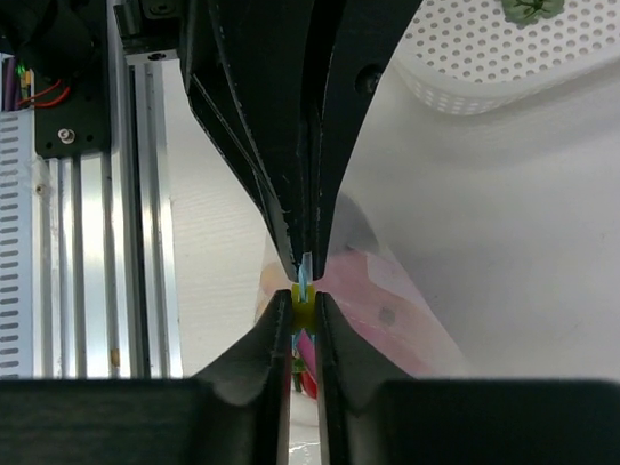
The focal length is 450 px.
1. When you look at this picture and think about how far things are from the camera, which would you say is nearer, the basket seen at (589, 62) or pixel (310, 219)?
That would be pixel (310, 219).
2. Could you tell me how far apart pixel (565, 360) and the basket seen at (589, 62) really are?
24.2 cm
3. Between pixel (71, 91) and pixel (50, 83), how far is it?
Just about 2.1 cm.
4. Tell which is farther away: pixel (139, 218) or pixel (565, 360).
The farther one is pixel (139, 218).
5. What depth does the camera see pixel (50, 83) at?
I'd say 41.4 cm.
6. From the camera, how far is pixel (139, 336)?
Pixel (139, 336) sits about 37.6 cm away.
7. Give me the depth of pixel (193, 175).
39.5 cm, roughly.
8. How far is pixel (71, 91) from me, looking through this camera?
Roughly 41.3 cm.
